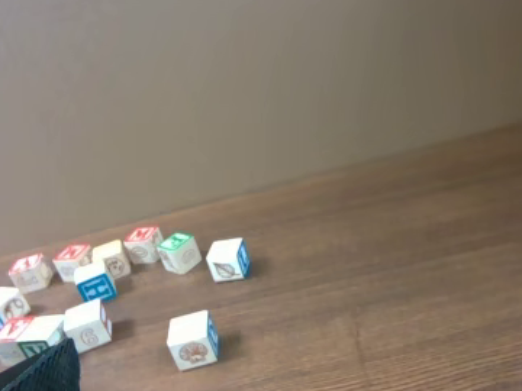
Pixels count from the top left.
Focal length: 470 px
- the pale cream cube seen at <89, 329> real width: 35 mm.
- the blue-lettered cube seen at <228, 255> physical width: 38 mm.
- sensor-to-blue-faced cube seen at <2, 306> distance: 454 mm.
